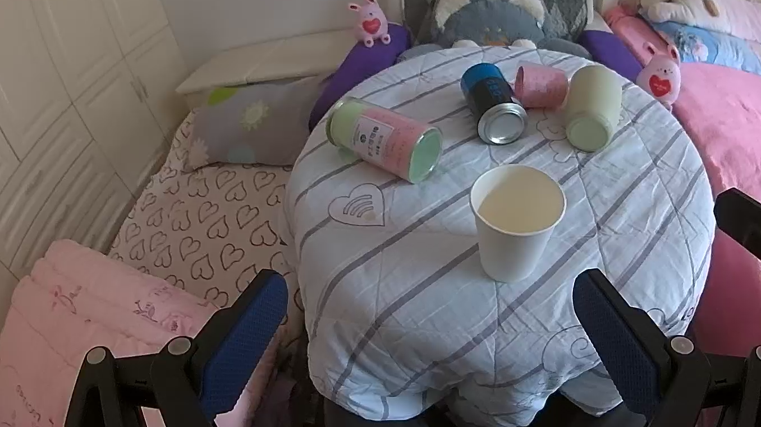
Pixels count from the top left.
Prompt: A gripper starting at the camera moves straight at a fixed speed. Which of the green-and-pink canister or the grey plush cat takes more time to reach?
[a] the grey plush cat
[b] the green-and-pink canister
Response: a

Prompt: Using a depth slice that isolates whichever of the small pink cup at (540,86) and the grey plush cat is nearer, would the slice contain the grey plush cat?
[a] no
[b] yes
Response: a

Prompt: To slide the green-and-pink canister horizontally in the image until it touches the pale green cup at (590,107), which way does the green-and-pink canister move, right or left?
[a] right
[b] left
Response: a

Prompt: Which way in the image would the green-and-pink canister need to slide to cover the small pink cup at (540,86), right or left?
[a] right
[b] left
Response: a

